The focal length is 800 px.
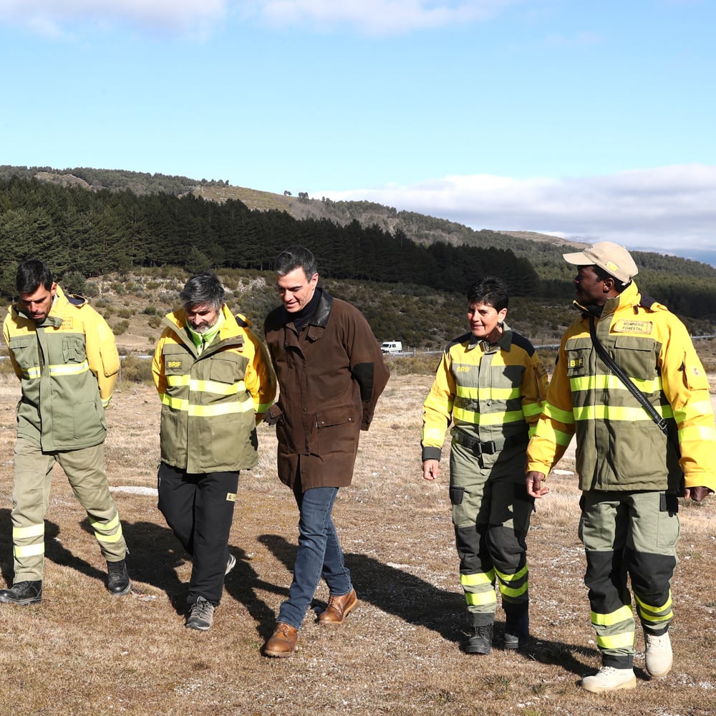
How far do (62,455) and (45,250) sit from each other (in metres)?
52.4

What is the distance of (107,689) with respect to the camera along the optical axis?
155 inches

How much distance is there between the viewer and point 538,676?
13.9 ft

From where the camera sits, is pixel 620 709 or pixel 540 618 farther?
pixel 540 618

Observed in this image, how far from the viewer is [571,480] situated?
12.4m

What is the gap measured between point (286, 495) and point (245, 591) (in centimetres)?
442

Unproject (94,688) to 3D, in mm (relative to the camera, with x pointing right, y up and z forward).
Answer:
(-1293, -1624, 3945)

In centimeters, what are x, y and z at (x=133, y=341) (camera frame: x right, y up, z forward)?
(-1188, 89, 4250)

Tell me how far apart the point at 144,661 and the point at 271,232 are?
70.3m

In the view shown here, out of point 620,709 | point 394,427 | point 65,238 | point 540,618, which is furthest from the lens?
point 65,238

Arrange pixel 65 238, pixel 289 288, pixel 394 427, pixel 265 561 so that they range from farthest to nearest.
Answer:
pixel 65 238 → pixel 394 427 → pixel 265 561 → pixel 289 288

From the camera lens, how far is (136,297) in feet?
181

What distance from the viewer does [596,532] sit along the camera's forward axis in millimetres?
4016

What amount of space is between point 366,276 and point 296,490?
71490 mm

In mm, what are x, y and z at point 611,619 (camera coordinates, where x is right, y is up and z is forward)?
(1269, -1313, 4027)

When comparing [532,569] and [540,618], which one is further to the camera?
[532,569]

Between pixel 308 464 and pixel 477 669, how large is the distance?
56.8 inches

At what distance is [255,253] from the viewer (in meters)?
70.3

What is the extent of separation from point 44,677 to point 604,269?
3.44 meters

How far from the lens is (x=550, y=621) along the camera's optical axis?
528cm

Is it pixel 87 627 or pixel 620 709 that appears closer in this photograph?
pixel 620 709

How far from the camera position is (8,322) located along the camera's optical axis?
5.23 m

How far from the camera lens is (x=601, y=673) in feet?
13.2
